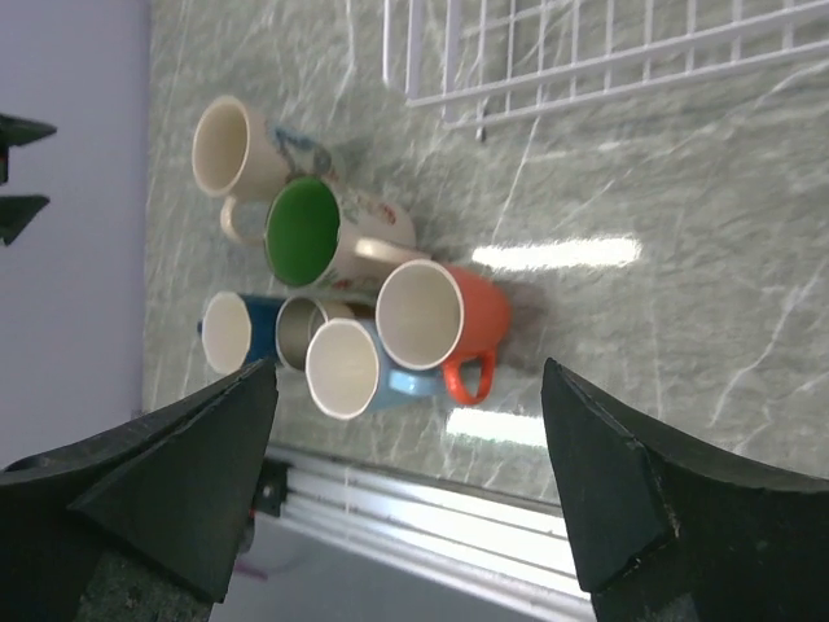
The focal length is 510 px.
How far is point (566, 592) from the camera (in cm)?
41.6
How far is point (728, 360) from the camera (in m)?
0.355
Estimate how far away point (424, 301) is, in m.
0.433
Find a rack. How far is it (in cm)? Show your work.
Location: (511, 58)
Opposite edges: (382, 65), (771, 65)
Apparent size = 771 − 382 = 389 px
Actual size ≈ 34.5 cm
Distance = focal length × actual size ÷ apparent size = 510 × 34.5 ÷ 389 = 45.2 cm
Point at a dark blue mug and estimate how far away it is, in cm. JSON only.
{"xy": [237, 327], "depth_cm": 50.8}
